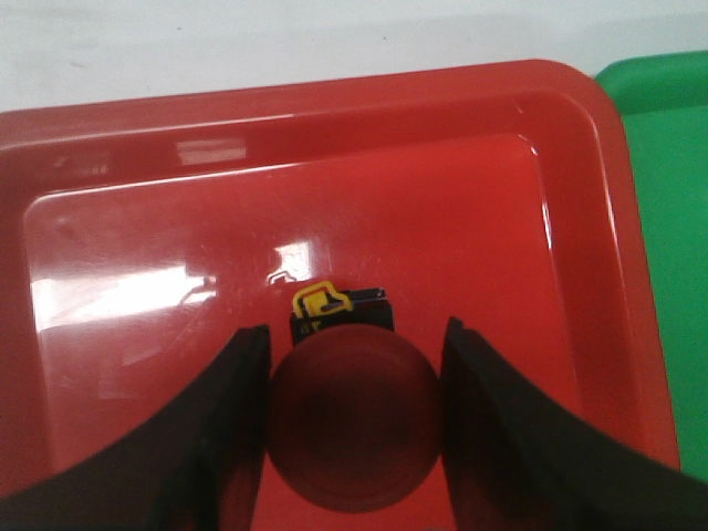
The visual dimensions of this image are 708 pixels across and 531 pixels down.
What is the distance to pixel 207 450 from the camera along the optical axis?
7.5 centimetres

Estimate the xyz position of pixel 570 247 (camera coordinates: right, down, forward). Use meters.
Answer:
(0.094, 0.003, 0.237)

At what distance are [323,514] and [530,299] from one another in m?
0.126

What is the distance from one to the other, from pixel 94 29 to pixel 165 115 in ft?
0.199

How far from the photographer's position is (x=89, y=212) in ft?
0.693

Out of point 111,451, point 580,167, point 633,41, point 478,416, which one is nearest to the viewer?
point 111,451

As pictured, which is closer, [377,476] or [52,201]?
[377,476]

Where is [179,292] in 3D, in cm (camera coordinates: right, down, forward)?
(-7.0, 2.1, 21.6)

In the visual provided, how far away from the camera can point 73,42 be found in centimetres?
21.6

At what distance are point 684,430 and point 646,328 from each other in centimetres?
7.6

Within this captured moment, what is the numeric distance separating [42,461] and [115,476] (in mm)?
167

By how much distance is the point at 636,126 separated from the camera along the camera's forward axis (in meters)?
0.262

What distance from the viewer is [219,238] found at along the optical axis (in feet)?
0.724

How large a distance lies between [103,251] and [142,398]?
5.9cm

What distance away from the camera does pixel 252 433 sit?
0.335 feet

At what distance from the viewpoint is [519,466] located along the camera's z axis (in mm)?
73

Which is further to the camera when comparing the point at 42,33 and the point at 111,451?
the point at 42,33

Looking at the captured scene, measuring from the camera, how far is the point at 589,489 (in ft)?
0.201

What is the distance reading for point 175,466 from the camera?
67 millimetres

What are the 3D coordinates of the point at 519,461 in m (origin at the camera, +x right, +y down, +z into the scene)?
(0.022, 0.030, 0.073)

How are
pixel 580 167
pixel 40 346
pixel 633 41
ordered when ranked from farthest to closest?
pixel 633 41
pixel 580 167
pixel 40 346

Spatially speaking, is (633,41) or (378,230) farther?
(633,41)

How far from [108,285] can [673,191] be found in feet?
0.844
